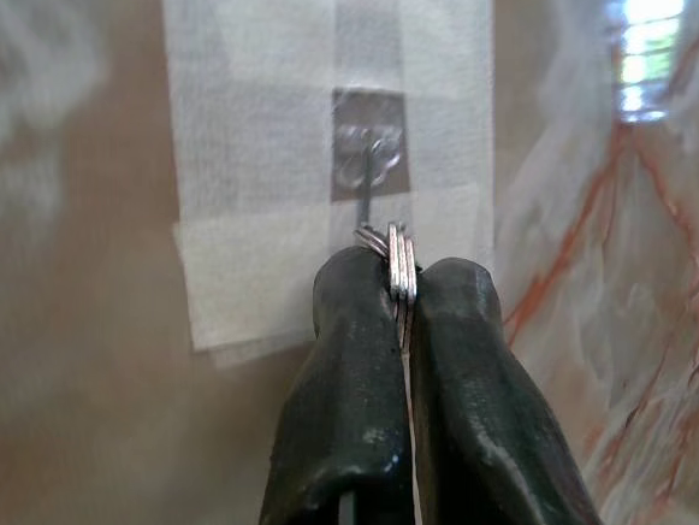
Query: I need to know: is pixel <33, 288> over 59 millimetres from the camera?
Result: yes
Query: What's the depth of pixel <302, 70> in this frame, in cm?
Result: about 10.5 centimetres
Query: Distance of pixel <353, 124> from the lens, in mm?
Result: about 115 millimetres
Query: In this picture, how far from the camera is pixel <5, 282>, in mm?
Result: about 84 millimetres
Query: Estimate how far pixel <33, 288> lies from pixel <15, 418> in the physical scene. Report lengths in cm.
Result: about 2.5 centimetres
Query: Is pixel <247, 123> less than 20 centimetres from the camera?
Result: yes
